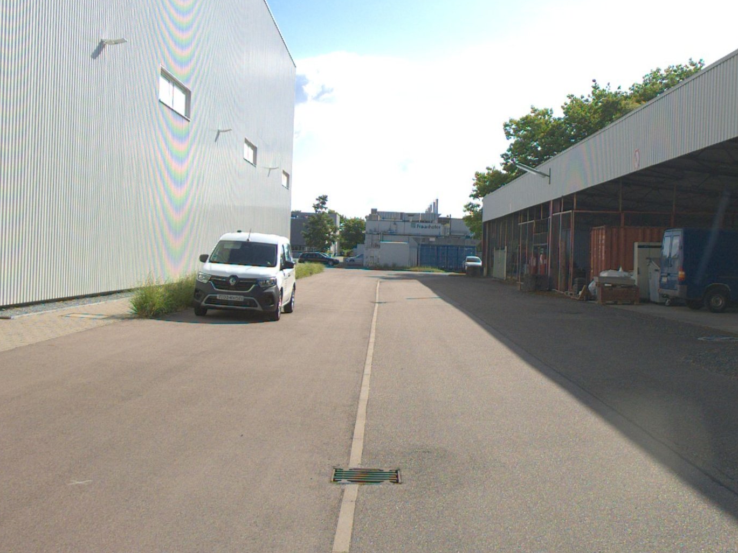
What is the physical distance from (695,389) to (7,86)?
1297 centimetres

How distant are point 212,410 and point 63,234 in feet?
40.0

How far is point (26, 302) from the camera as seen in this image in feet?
57.2

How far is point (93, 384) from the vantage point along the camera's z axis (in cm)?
951

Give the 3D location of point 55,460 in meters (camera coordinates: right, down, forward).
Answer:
(-2.18, 1.22, 6.20)

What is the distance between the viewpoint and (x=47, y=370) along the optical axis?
1029 centimetres

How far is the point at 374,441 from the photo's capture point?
764 centimetres

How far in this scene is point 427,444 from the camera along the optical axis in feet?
23.7

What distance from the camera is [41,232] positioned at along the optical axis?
18001 mm

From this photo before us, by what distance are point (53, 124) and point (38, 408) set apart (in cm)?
1186

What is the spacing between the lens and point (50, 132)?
18354mm

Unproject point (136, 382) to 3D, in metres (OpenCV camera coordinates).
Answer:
(-2.58, 1.12, 9.83)

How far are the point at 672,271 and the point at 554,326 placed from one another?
803cm

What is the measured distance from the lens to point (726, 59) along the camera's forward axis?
1846cm

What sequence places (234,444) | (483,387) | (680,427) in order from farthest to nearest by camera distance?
1. (483,387)
2. (680,427)
3. (234,444)

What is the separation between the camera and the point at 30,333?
1378cm

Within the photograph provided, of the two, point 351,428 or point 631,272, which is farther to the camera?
point 631,272

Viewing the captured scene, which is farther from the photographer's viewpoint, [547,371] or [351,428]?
[547,371]

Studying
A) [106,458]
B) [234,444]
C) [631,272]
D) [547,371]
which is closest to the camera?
[106,458]

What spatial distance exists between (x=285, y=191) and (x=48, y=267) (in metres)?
42.5

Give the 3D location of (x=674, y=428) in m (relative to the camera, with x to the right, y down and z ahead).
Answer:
(2.73, 1.30, 7.69)

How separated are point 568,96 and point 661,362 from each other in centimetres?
6540

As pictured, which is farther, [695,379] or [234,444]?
[695,379]
